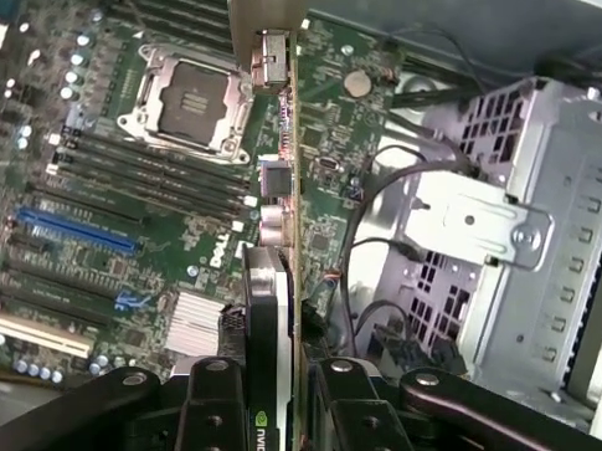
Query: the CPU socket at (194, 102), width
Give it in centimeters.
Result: About 8.6 centimeters
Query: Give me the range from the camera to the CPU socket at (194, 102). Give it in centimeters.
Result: About 37.3 centimeters
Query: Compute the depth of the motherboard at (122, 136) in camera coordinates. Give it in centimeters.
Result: About 37.2 centimeters
